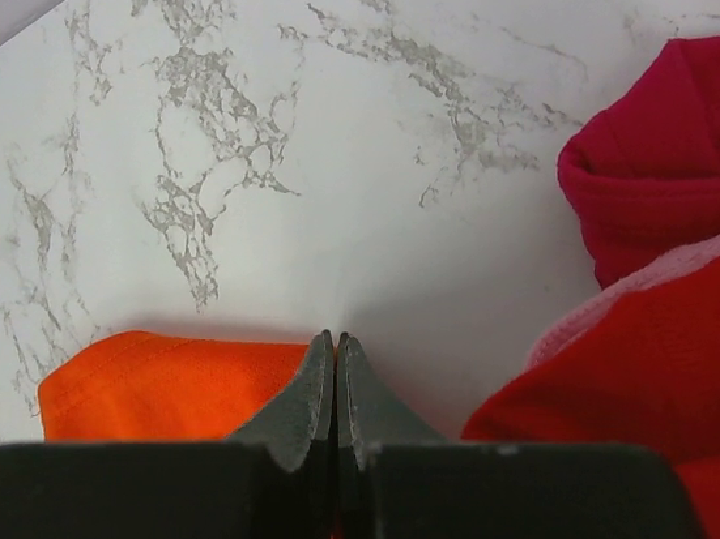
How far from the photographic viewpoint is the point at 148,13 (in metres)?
0.189

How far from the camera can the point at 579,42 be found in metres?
0.131

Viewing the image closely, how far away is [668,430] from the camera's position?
81mm

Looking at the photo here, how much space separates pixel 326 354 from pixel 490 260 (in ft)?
0.169

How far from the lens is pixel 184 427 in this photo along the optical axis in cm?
16.6

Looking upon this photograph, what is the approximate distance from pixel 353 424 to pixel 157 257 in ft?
0.430

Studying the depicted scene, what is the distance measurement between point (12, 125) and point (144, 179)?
0.086 meters

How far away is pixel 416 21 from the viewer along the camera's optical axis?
148mm

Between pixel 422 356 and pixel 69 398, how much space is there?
13.5cm

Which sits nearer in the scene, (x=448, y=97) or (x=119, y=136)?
(x=448, y=97)

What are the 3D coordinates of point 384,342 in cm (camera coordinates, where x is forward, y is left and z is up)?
(15.3, -0.7, -2.2)

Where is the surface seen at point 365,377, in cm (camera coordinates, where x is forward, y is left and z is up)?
(11.0, -0.1, -2.3)

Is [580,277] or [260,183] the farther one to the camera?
[260,183]

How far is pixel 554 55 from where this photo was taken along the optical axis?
133 mm

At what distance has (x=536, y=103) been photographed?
0.444ft

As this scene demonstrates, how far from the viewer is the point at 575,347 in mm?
88

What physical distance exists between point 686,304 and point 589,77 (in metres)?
0.071

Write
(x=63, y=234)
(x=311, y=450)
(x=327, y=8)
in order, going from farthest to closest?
(x=63, y=234) > (x=327, y=8) > (x=311, y=450)

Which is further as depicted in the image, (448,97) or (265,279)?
(265,279)

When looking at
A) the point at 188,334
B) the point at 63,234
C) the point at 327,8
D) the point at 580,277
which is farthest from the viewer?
the point at 63,234

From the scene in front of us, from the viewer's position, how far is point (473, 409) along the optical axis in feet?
0.466

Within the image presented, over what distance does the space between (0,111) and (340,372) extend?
21.4 cm

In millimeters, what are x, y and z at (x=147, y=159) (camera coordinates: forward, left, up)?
(190, 80, 41)
